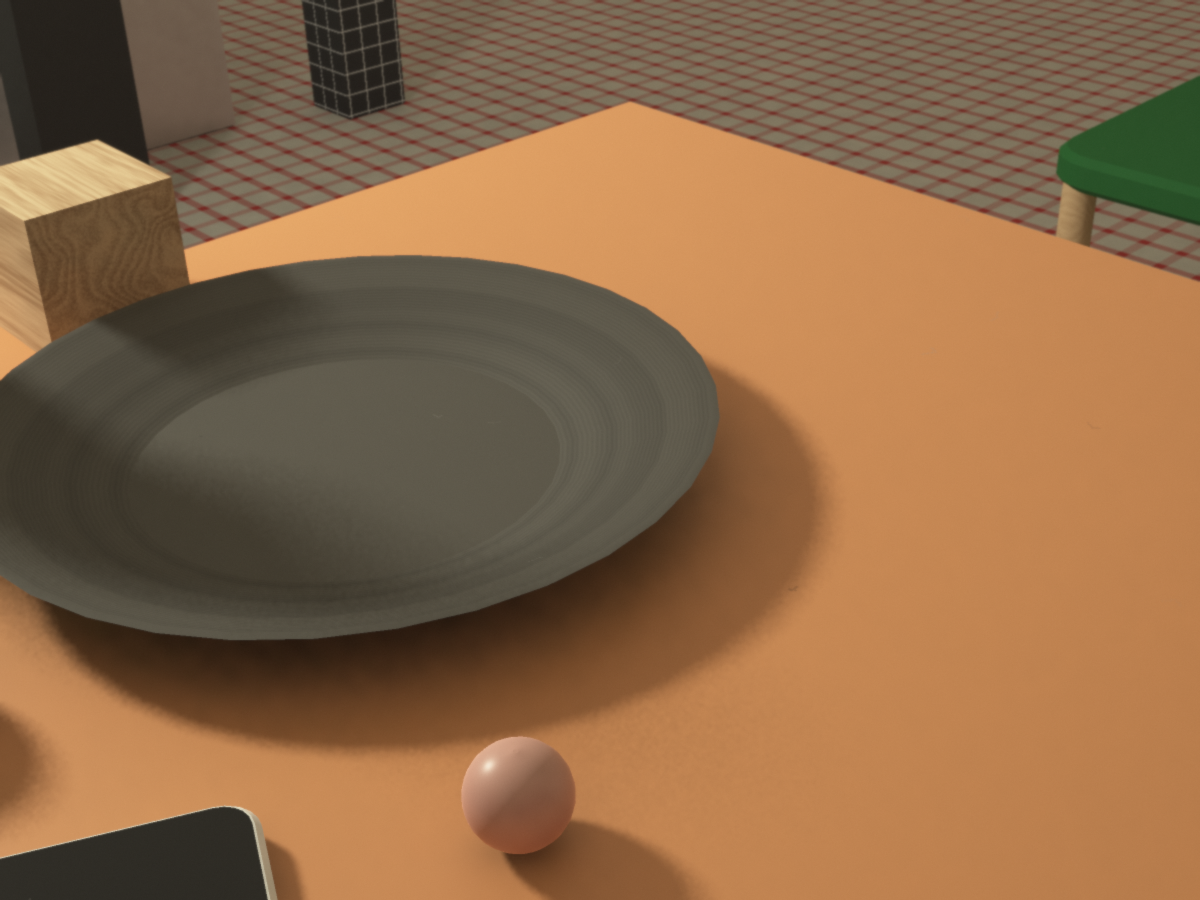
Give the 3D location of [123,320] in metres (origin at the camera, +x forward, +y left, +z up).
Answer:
(0.564, 0.169, 0.046)

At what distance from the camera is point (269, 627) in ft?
1.336

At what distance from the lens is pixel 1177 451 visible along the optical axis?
0.509 metres

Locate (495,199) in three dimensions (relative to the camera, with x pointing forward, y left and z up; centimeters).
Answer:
(70.9, 4.7, 11.2)

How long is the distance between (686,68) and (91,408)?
258.0cm

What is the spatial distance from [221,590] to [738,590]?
0.475 ft

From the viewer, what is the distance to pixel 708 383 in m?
0.510

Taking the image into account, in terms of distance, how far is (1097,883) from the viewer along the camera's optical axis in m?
0.352

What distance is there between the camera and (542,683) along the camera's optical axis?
0.417 m

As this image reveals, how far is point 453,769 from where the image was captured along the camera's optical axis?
39.0cm

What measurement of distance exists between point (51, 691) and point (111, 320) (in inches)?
7.17

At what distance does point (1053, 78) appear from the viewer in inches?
113.45

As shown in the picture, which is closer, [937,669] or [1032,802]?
[1032,802]

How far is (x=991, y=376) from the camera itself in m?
0.556

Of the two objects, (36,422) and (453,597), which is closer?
(453,597)

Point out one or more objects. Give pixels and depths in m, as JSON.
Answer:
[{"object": "plate", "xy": [343, 446], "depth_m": 0.517}]

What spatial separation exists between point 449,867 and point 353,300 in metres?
0.278

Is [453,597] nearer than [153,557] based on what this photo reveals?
Yes
